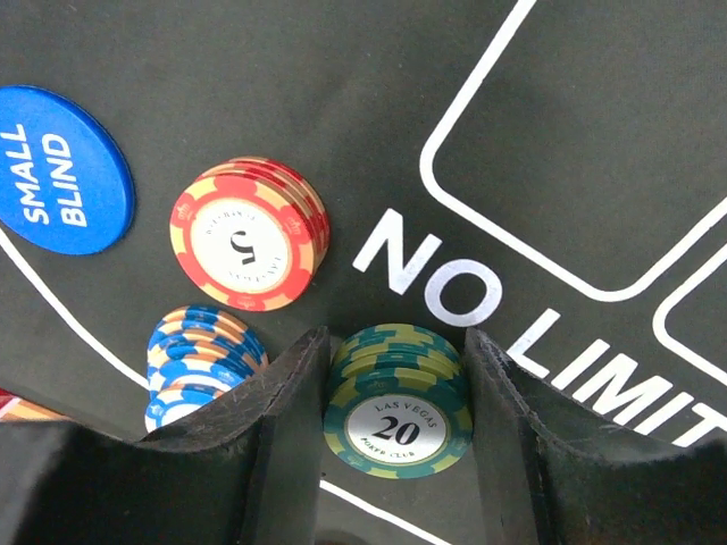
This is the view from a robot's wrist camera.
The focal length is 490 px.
**Estimate depth: point column 518, row 380. Roughly is fine. Answer in a sentence.**
Point column 518, row 380 sits about 0.10 m away.

**Estimate depth: point column 719, row 185. Roughly is fine. Answer in a sentence.**
Point column 719, row 185 sits about 0.11 m away.

**Estimate depth: point column 53, row 450. Roughly is fine. Answer in a sentence.**
Point column 53, row 450 sits about 0.04 m away.

**Estimate depth: point column 107, row 360. Roughly is fine. Answer in a sentence.**
Point column 107, row 360 sits about 0.19 m away.

**Estimate depth: point column 322, row 344. Roughly is fine. Answer in a sentence.**
Point column 322, row 344 sits about 0.13 m away.

**Estimate depth: point column 686, row 324. Roughly is fine. Answer in a sentence.**
Point column 686, row 324 sits about 0.13 m away.

**How far is point column 268, row 446 from where the picture was taken? Roughly is fine. Tell me briefly.**
About 0.08 m from the camera.

